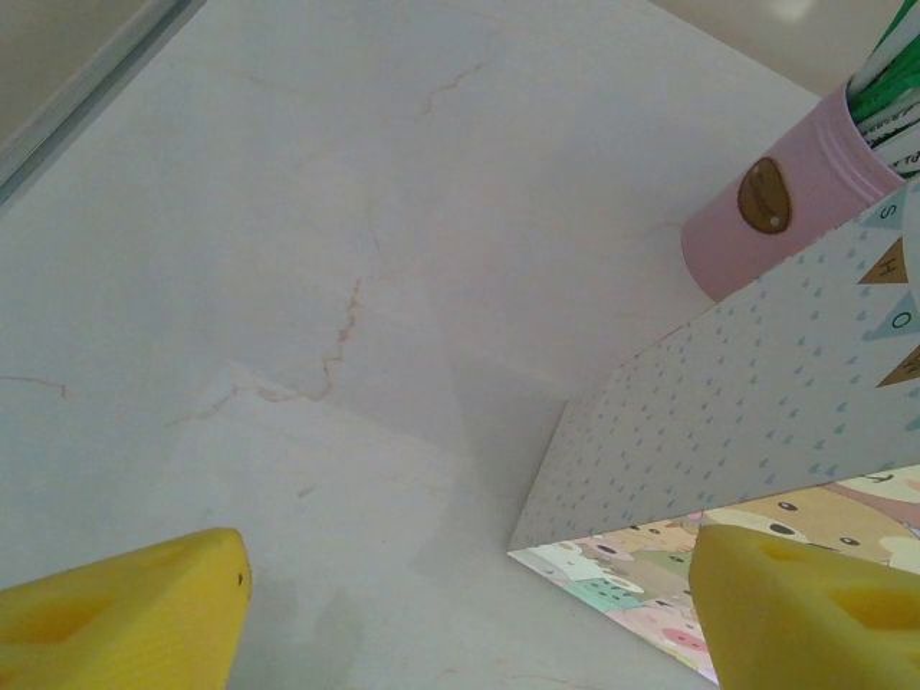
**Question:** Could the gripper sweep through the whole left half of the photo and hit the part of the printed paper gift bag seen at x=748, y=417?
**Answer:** no

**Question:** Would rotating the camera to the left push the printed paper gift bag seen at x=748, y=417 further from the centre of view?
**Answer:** yes

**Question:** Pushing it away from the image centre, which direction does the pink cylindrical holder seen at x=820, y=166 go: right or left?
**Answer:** right

